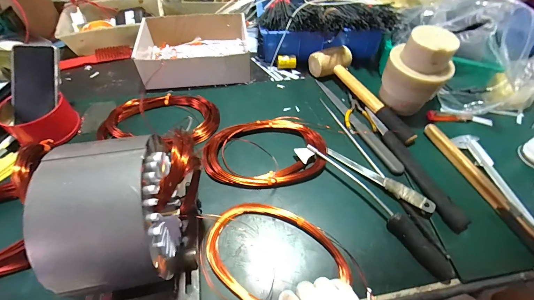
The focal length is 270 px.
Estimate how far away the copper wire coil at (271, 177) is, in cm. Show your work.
Edge pixels: (202, 164), (326, 144)
Real size ~ 22.1 cm
Size in the image = sqrt((326 - 202)**2 + (164 - 144)**2) = 126 px
Distance = focal length * real size / size in the image = 270 * 22.1 / 126 = 47.4 cm
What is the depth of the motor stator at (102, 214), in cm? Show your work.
Edge pixels: (105, 139), (105, 291)
Real size ~ 15.0 cm
Size in the image = 291 - 139 = 152 px
Distance = focal length * real size / size in the image = 270 * 15.0 / 152 = 26.6 cm
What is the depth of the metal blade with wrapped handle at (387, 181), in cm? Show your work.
Edge pixels: (326, 150), (435, 210)
Real size ~ 20.8 cm
Size in the image = sqrt((435 - 326)**2 + (210 - 150)**2) = 124 px
Distance = focal length * real size / size in the image = 270 * 20.8 / 124 = 45.3 cm
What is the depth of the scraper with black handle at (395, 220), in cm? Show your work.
Edge pixels: (306, 147), (454, 276)
Real size ~ 31.1 cm
Size in the image = sqrt((454 - 306)**2 + (276 - 147)**2) = 196 px
Distance = focal length * real size / size in the image = 270 * 31.1 / 196 = 42.8 cm
